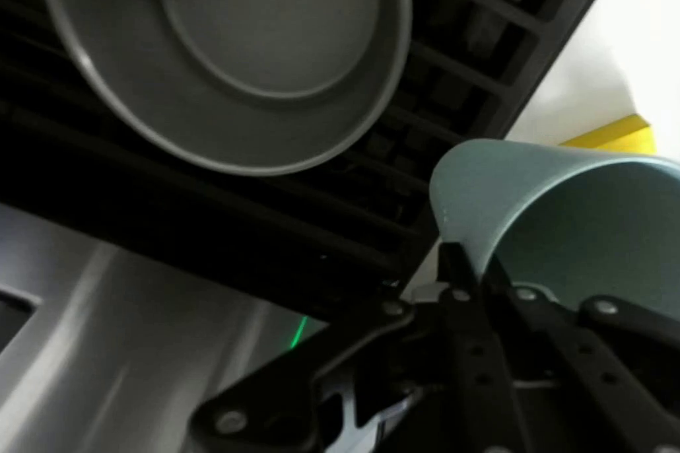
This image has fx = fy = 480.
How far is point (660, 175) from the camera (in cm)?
17.2
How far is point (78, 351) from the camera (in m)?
0.33
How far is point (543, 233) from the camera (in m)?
0.23
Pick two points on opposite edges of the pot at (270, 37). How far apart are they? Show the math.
Real size ≈ 17.7 cm
Edge pixels: (83, 76), (400, 76)
Apparent size = 400 − 83 = 317 px
